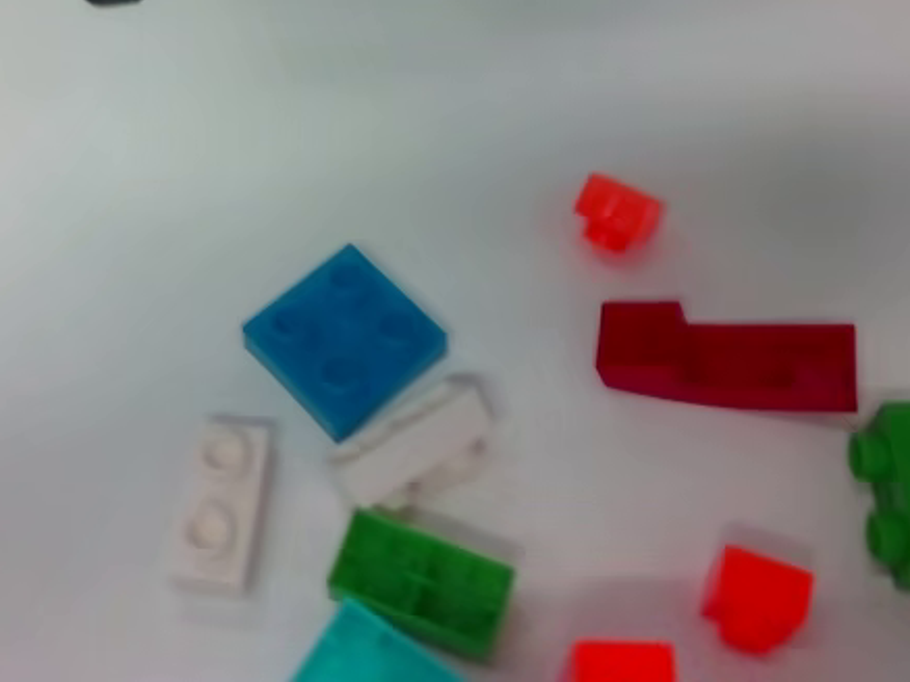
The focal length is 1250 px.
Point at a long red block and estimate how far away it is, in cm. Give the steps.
Pixel: (765, 369)
Edge pixels: (723, 407), (734, 324)
Size in the image = √((734 − 723)² + (407 − 324)²) = 84 px
Physical size ≈ 1.7 cm
Distance = focal length × physical size ÷ size in the image = 1250 × 1.7 ÷ 84 = 25.3 cm
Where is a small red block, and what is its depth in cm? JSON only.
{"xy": [761, 597], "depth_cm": 22.4}
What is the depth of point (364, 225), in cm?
28.8
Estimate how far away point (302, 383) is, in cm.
25.7
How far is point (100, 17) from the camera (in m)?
0.331
